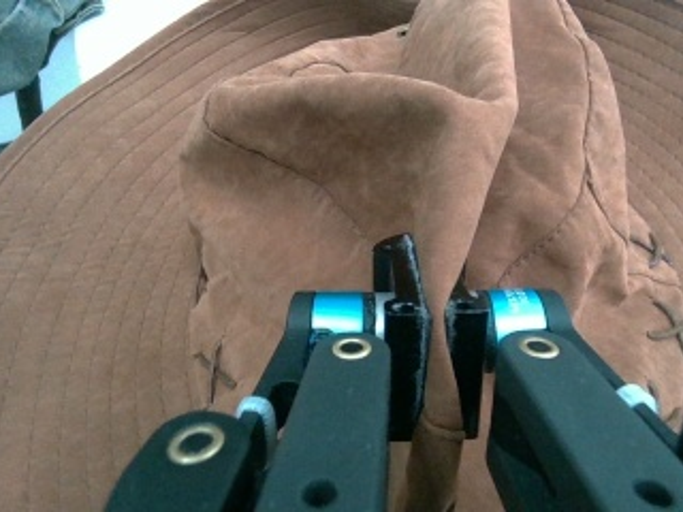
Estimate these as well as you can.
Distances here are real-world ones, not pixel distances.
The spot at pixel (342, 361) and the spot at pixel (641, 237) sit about fifteen centimetres from each other.
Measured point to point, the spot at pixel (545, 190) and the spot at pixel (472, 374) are seven centimetres apart.
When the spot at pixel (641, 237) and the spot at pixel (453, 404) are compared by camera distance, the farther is the spot at pixel (641, 237).
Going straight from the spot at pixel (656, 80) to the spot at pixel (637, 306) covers eleven centimetres.
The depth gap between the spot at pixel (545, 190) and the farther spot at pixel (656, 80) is seven centimetres.
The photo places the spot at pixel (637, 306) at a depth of fifteen centimetres.
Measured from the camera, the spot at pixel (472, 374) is eight centimetres away.
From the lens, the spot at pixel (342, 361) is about seven centimetres away.
